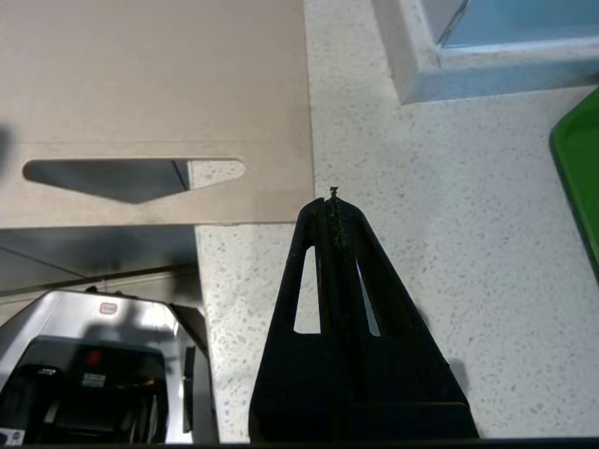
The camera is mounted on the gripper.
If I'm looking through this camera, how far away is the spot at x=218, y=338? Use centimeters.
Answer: 26.6 cm
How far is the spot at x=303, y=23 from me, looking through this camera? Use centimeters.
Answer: 32.6 cm
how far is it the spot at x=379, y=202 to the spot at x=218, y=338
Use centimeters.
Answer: 14.8 cm
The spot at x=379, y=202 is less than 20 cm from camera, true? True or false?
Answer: false
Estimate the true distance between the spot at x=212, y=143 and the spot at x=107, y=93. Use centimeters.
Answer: 8.6 cm
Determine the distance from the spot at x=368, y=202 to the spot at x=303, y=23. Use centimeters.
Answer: 15.7 cm
